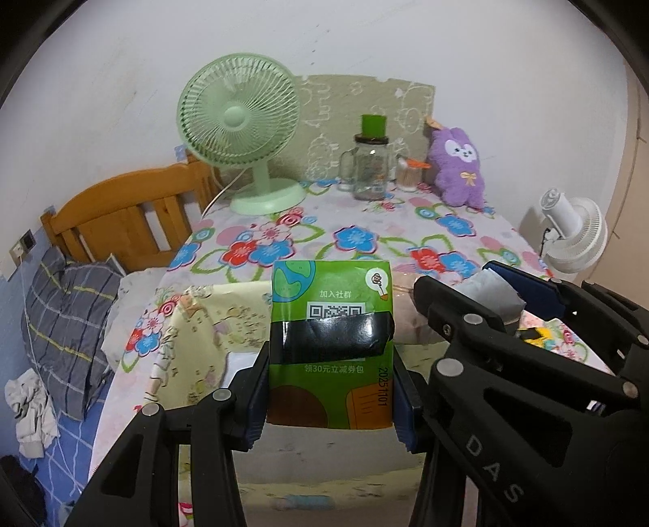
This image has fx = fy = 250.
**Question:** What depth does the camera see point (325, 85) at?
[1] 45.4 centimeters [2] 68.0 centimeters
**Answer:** [1]

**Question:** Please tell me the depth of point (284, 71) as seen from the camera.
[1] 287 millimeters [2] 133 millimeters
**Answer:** [1]

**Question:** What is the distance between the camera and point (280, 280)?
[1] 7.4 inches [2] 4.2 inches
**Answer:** [2]

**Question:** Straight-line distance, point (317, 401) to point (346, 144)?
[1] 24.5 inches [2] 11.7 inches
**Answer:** [1]

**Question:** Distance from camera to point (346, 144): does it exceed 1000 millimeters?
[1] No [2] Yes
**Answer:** [1]

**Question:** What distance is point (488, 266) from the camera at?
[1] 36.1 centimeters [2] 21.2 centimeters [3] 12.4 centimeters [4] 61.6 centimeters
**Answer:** [3]

